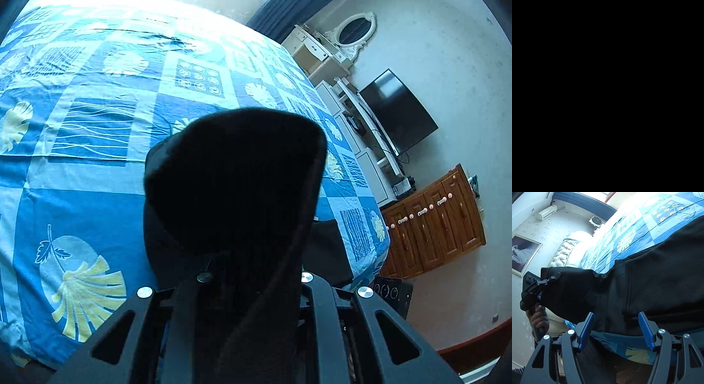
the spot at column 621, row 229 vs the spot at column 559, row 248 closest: spot at column 621, row 229
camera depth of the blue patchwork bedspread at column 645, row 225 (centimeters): 26.0
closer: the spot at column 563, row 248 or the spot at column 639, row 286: spot at column 639, row 286
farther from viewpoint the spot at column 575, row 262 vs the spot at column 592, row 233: spot at column 592, row 233
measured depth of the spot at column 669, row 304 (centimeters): 10.2
